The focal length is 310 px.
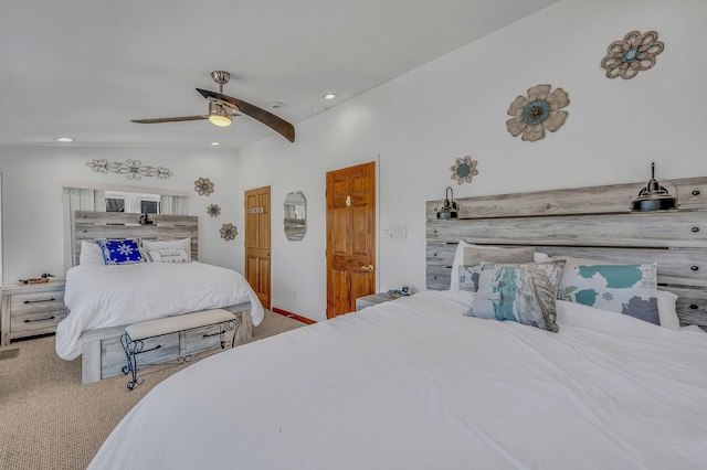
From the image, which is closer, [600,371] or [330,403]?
[330,403]

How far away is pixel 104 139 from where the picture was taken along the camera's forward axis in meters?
4.18

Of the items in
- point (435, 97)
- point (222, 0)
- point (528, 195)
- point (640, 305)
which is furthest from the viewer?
point (435, 97)

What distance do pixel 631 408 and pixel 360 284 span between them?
2.71 m

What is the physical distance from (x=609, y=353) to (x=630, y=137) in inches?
54.7

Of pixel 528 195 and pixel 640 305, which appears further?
pixel 528 195

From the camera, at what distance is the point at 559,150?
2.16m

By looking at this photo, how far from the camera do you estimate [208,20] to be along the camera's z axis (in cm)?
203

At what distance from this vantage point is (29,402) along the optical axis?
90.1 inches

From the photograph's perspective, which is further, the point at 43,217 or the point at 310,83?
the point at 43,217

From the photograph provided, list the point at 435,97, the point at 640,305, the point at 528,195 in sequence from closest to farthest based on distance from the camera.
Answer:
the point at 640,305 < the point at 528,195 < the point at 435,97

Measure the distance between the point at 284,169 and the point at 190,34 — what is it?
8.10ft

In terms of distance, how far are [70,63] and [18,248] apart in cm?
306

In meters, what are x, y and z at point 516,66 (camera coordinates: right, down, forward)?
(1.22, -1.26, 2.35)

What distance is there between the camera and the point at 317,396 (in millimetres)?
916

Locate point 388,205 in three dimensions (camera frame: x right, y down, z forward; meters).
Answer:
(0.36, -0.30, 3.23)

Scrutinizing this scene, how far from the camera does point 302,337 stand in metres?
1.42

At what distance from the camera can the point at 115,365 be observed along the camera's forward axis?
105 inches

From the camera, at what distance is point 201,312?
9.76ft

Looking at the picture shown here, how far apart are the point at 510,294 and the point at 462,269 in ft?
1.72

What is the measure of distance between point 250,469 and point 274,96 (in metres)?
3.41

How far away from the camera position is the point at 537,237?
2.22m

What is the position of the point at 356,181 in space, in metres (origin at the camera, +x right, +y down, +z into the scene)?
(0.03, -0.61, 3.56)
